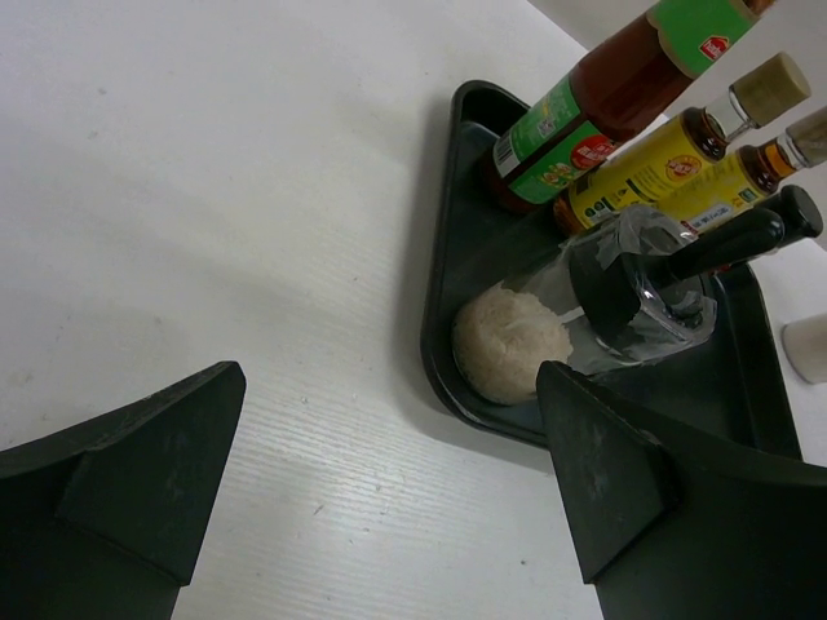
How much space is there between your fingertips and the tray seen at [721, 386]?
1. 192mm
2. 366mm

2

